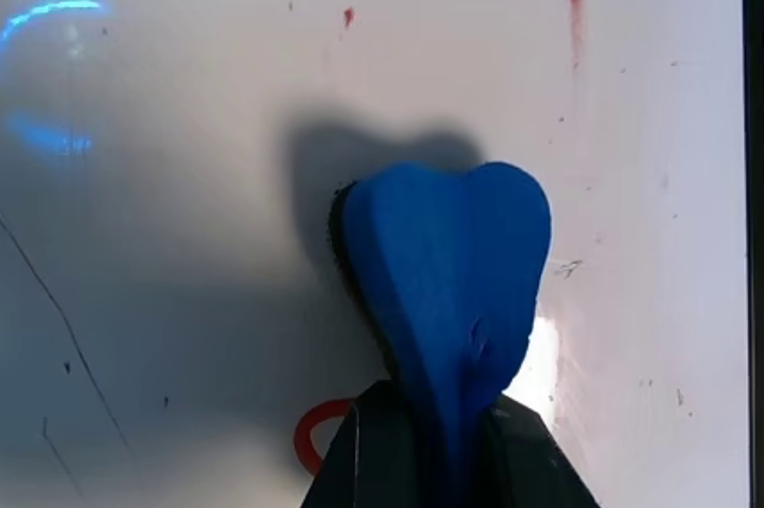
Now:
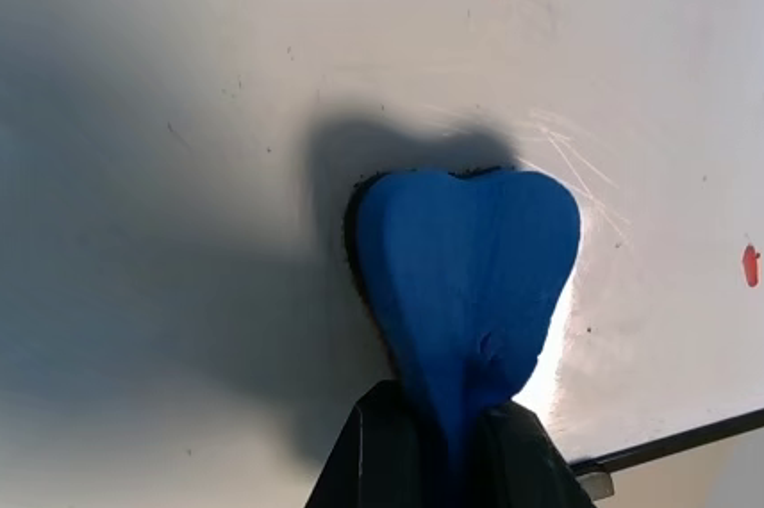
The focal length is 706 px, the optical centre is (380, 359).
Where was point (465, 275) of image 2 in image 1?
moved
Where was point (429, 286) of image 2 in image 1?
moved
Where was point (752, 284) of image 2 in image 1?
out of view
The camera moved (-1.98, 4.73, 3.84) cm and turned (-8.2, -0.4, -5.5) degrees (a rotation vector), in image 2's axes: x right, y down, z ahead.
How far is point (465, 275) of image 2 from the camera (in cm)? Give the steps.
In image 1: it moved, so can't triangulate
Depth by eye: about 10.3 cm
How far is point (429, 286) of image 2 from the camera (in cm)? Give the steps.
In image 1: it moved, so can't triangulate
Depth by eye: about 10.1 cm
